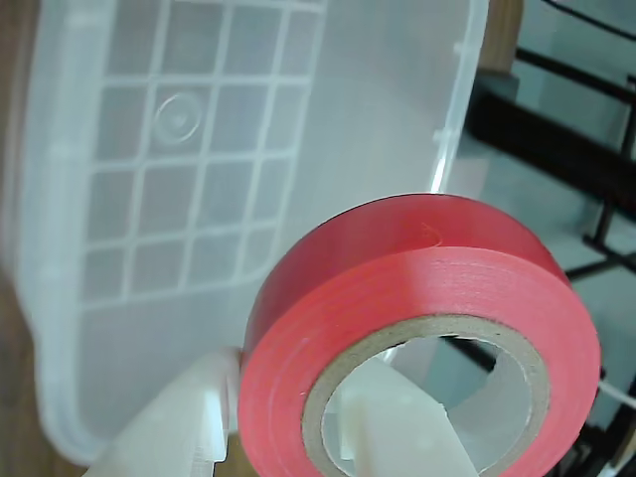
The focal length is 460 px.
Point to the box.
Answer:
(199, 178)

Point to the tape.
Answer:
(397,297)

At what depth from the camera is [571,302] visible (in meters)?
0.092
